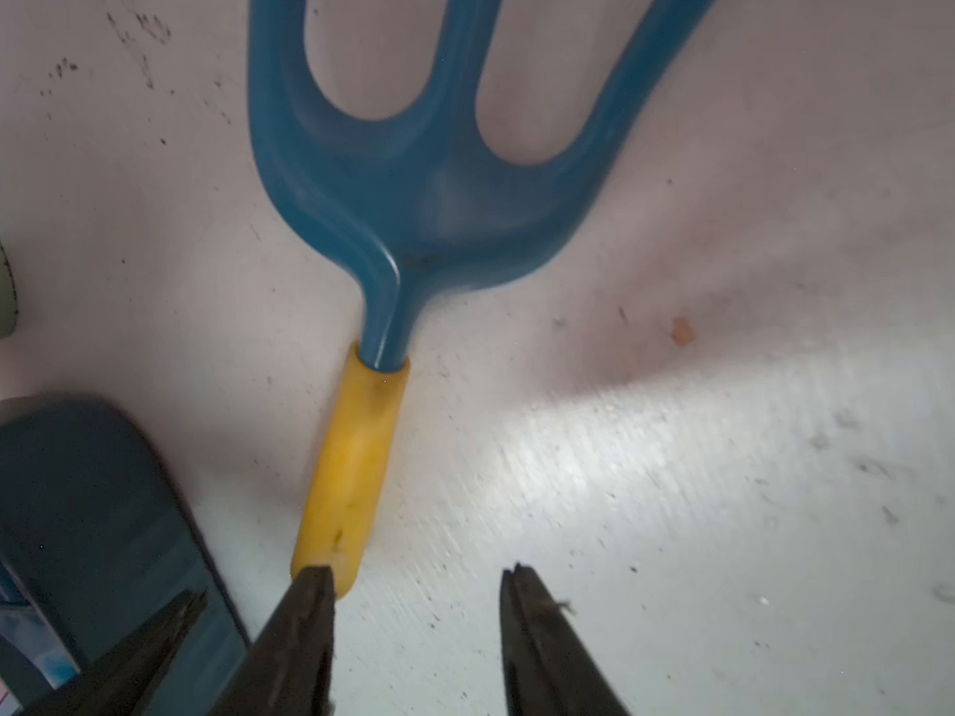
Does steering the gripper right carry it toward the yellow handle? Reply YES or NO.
NO.
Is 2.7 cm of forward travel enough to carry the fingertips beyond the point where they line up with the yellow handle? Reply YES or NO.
NO.
